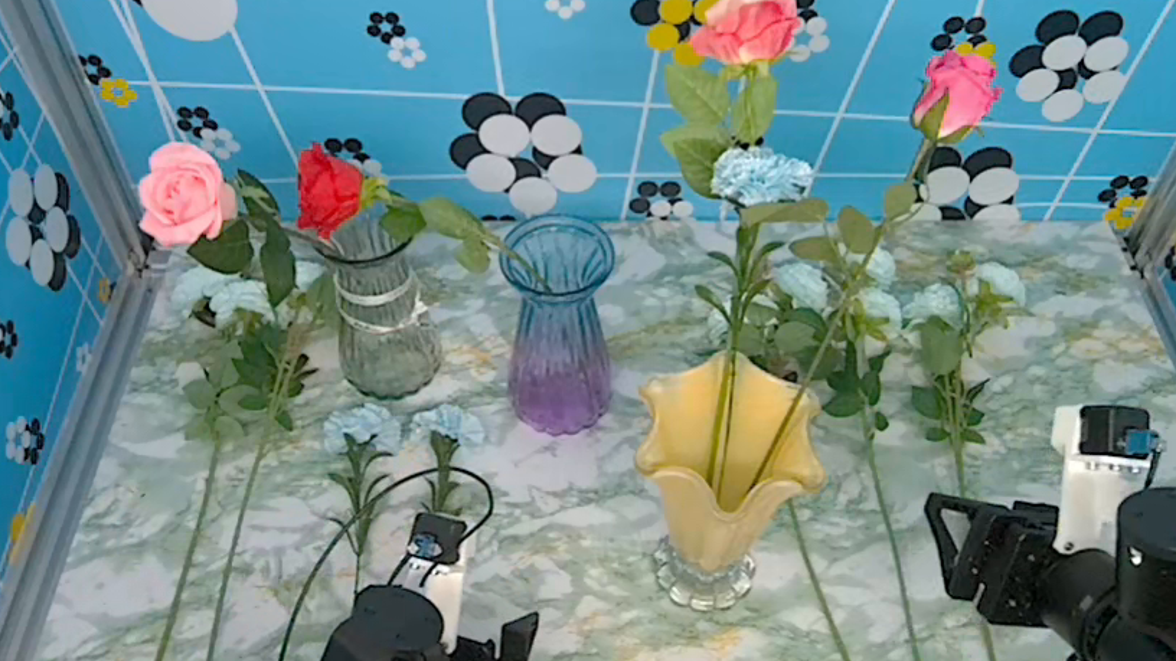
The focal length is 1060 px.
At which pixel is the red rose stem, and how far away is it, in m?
(332, 187), 0.847 m
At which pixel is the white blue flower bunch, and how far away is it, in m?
(885, 504), 1.003 m
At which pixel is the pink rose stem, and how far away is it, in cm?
(185, 199), 68.0 cm
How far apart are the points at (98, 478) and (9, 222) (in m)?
0.262
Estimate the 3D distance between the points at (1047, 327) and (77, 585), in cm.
101.2
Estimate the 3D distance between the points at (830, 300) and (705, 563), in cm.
35.5
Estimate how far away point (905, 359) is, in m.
1.120
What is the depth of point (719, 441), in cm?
87.4
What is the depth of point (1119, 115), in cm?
114.0
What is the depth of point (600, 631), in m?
0.936
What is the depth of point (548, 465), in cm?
103.5
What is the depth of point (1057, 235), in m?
1.239
